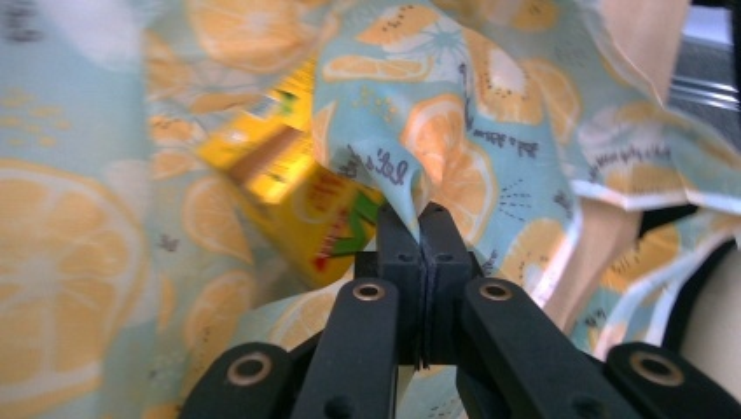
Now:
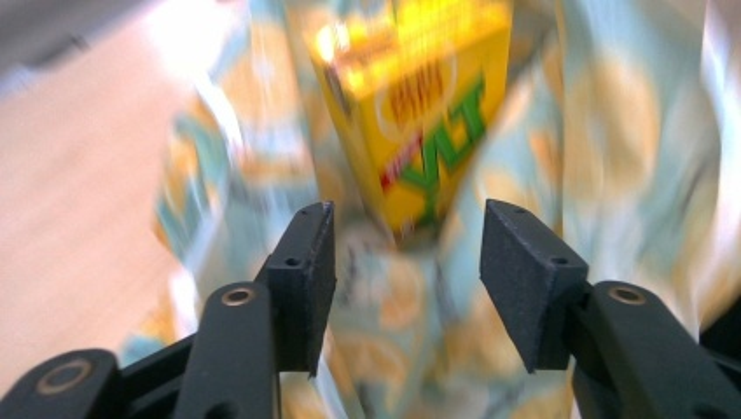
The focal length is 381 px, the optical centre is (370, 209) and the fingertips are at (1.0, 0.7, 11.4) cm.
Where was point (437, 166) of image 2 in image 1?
[363, 230]
